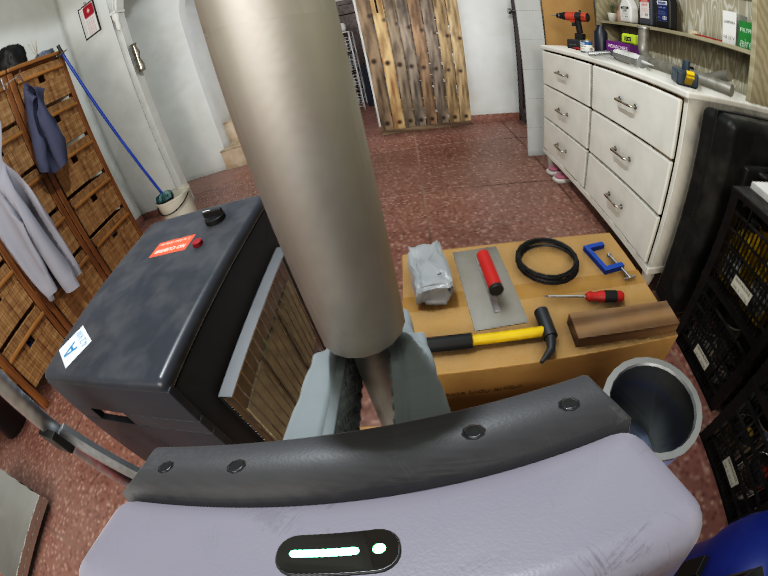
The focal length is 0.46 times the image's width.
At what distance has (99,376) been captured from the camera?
1.089 ft

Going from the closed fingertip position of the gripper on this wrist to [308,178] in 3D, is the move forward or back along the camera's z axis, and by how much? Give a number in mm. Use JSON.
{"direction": "back", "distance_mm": 103}

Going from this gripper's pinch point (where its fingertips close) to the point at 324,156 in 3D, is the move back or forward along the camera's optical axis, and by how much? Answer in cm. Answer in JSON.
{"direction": "back", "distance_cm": 10.5}

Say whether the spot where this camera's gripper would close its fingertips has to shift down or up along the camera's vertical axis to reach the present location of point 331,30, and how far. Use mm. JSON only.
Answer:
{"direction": "up", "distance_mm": 83}

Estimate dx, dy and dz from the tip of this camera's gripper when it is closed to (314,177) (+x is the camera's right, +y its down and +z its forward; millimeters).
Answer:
(-12, -51, -103)

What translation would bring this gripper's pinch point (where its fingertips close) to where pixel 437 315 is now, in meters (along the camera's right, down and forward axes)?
(0.123, 0.036, 0.595)

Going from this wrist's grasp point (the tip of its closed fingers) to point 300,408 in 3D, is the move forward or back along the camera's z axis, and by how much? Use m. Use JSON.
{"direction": "back", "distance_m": 0.079}

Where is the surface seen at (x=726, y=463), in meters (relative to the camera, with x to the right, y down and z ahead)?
(0.916, 0.469, 0.546)

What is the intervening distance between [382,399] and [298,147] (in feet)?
0.397

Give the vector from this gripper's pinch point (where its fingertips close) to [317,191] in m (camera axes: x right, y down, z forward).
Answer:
(-0.012, -0.048, -0.100)

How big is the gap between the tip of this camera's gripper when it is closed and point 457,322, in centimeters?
59.3

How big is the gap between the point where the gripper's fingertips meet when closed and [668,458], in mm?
409

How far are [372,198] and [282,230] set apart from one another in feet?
0.086

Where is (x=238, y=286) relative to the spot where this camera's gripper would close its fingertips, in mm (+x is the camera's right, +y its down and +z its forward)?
(-215, -27, 322)

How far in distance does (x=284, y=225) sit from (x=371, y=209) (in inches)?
0.95

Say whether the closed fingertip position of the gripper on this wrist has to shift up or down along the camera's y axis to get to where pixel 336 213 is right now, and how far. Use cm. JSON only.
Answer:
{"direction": "up", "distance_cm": 4.4}

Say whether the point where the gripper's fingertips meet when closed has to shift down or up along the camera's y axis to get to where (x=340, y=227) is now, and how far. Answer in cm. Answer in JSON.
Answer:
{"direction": "up", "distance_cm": 4.0}

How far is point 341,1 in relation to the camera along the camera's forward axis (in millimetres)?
3373

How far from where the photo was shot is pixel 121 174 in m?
2.426

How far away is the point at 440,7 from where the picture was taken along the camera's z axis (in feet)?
7.067
